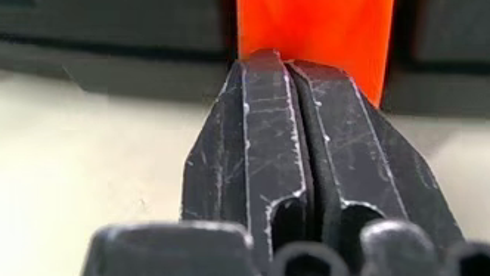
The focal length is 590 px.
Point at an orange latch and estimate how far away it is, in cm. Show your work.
Pixel: (313, 14)
Edge pixels: (237, 20), (389, 22)
Size in pixels = √((389 - 237)² + (22 - 20)²) = 152 px
Physical size ≈ 2.7 cm
Depth = focal length × physical size / size in pixels = 590 × 2.7 / 152 = 10.5 cm
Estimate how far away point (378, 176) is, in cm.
6.5
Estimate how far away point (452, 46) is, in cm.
10.8
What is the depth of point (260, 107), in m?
0.077
